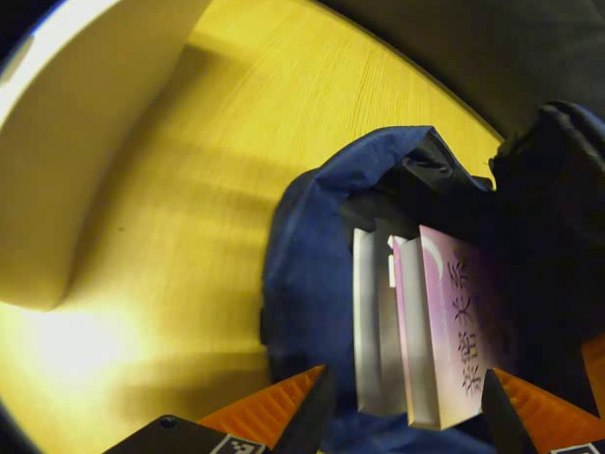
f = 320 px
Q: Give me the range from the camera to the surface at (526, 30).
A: 9.1in.
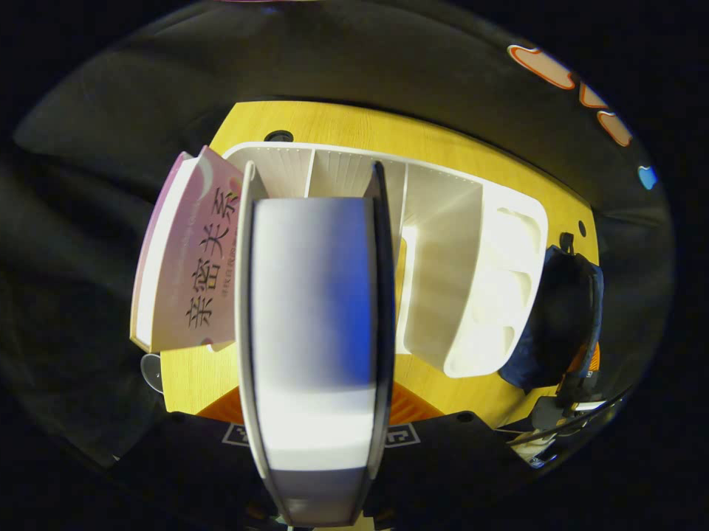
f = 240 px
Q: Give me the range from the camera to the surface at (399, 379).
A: 14.0in.
